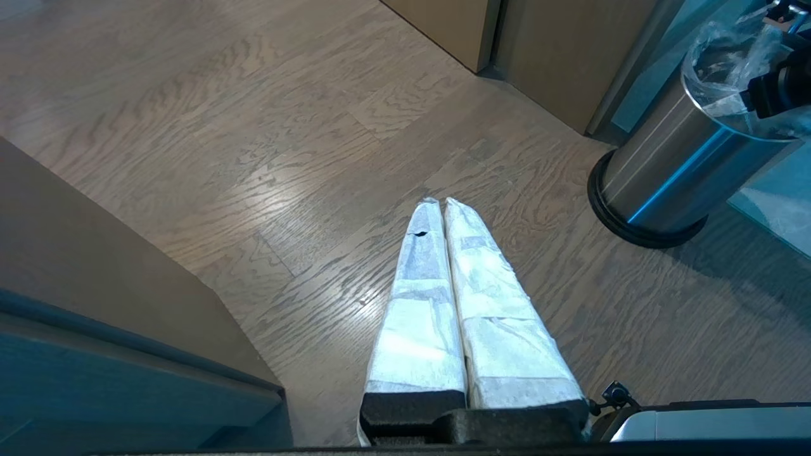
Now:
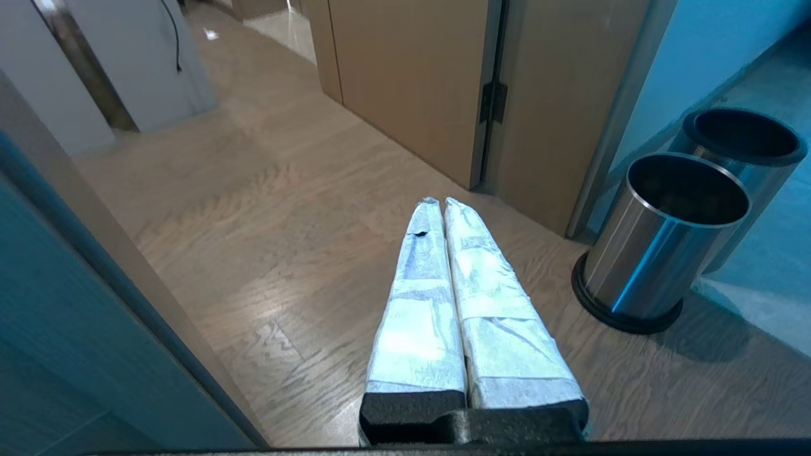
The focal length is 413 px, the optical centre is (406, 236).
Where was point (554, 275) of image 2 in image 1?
[569, 180]
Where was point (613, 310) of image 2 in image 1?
[629, 222]
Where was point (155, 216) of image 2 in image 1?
[109, 108]
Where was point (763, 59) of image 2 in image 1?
out of view
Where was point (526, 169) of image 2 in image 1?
[548, 50]
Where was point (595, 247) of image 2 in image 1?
[622, 150]
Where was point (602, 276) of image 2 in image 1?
[623, 183]
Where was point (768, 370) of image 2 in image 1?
[786, 287]
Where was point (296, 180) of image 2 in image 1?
[271, 61]
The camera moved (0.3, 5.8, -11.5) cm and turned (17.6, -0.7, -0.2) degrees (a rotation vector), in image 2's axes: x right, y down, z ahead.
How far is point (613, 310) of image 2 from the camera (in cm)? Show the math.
Same point in image 1: (629, 222)
Lens distortion: small
With the camera's turn undone = (629, 222) rotated by (-17.6, 0.7, 0.2) degrees = (644, 353)
Parallax in y = 353 − 310 = 43 px
Pixels from centre = 353 − 236 = 117 px
Depth = (focal length × move down − pixels from centre × move ahead) / parallax = (413 × 5.8 − 117 × (-11.5)) / 43 = (2395.4 − (-1345.5)) / 43 = 3740.9 / 43 = 87.0 cm
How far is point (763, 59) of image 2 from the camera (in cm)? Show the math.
Same point in image 1: out of view, so can't triangulate
Estimated depth ≈ 169.0 cm
